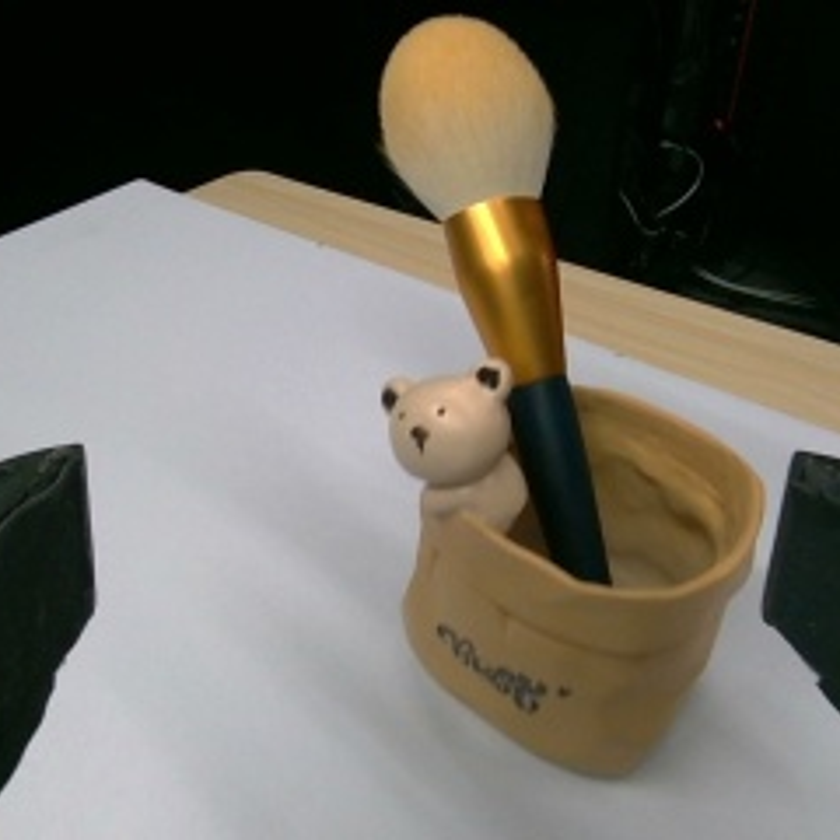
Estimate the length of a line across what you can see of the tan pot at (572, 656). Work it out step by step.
Actual size ~ 9.3 cm
Opposite edges: (499, 725), (657, 409)
Size in the image = sqrt((657 - 499)**2 + (725 - 409)**2) = 353 px
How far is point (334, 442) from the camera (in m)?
0.319
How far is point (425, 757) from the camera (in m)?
0.209
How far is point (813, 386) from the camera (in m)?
0.348
